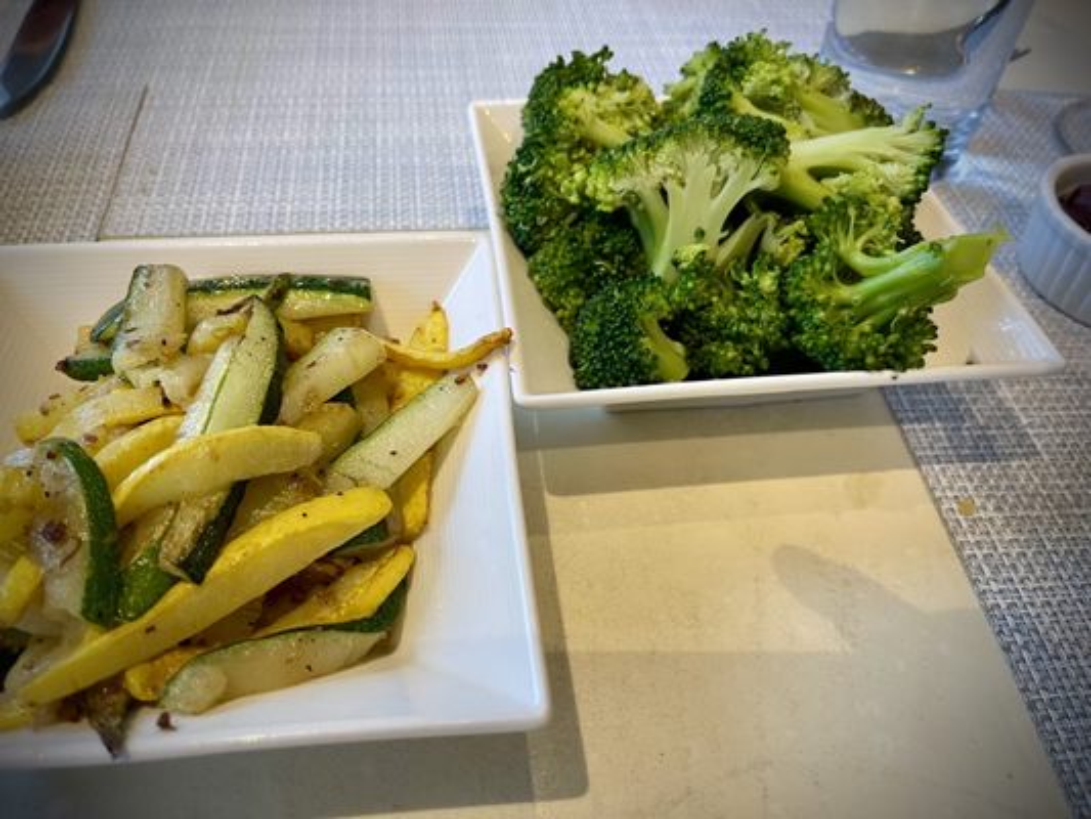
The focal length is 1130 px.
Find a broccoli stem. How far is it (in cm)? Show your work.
Pixel: (915, 275)
Opposite edges: (838, 299), (1006, 236)
Span in the image = √((1006 - 838)² + (299 - 236)²) = 179 px
Real span ≈ 4.6 cm
Depth = focal length × real span / span in the image = 1130 × 4.6 / 179 = 29.0 cm
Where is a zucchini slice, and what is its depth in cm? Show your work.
Pixel: (215, 590)
Opposite edges: (27, 701), (379, 492)
Span in the image = √((379 - 27)² + (701 - 492)²) = 409 px
Real span ≈ 8.1 cm
Depth = focal length × real span / span in the image = 1130 × 8.1 / 409 = 22.4 cm
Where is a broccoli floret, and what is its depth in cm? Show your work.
Pixel: (875, 289)
Opposite edges: (789, 318), (1006, 238)
Span in the image = √((1006 - 789)² + (318 - 238)²) = 231 px
Real span ≈ 5.9 cm
Depth = focal length × real span / span in the image = 1130 × 5.9 / 231 = 28.9 cm
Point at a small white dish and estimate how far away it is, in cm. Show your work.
Pixel: (543, 342)
Opposite edges: (502, 285), (1059, 367)
Span in the image = √((1059 - 502)² + (367 - 285)²) = 563 px
Real span ≈ 14.8 cm
Depth = focal length × real span / span in the image = 1130 × 14.8 / 563 = 29.7 cm
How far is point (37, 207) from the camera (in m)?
0.354
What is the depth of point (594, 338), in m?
0.284
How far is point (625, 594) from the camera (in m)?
0.270
